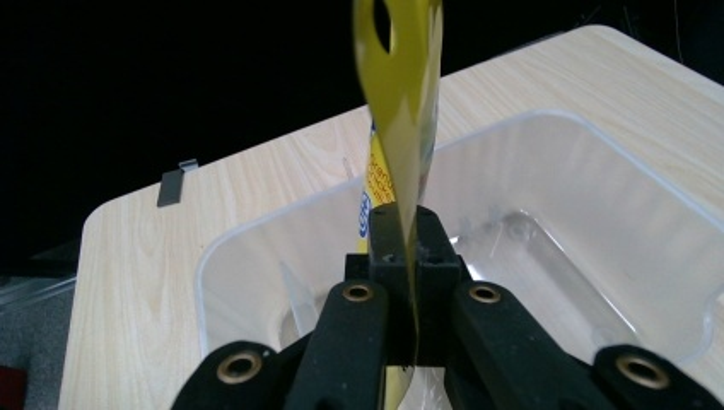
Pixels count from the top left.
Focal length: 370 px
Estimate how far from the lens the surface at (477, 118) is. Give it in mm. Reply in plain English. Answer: The surface at (477, 118) has a depth from the camera of 363 mm.
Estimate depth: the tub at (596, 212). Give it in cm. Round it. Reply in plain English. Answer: Relative to the camera, the tub at (596, 212) sits at a depth of 23 cm.
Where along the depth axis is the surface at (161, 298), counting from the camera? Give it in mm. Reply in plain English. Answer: The surface at (161, 298) appears at a camera distance of 291 mm.
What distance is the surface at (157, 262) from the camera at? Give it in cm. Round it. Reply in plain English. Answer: The surface at (157, 262) lies at roughly 31 cm from the camera.
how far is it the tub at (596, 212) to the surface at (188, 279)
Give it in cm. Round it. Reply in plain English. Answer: Measured in 3D, the distance from the tub at (596, 212) to the surface at (188, 279) is 30 cm.
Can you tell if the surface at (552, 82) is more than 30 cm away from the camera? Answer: yes
